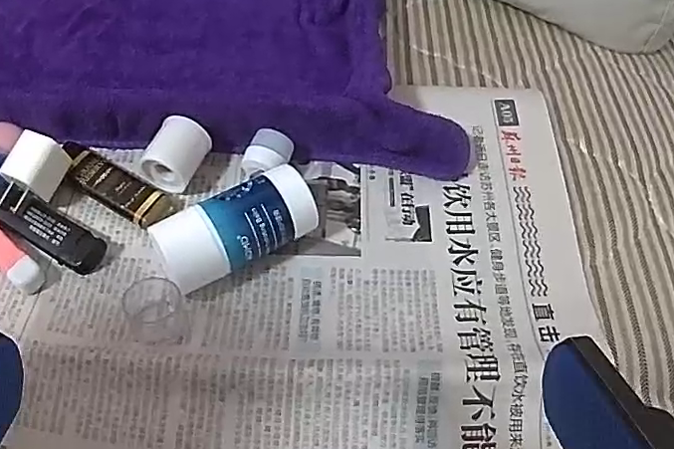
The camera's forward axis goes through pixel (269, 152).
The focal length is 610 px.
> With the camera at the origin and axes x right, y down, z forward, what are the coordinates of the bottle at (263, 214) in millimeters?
[-10, 24, 278]
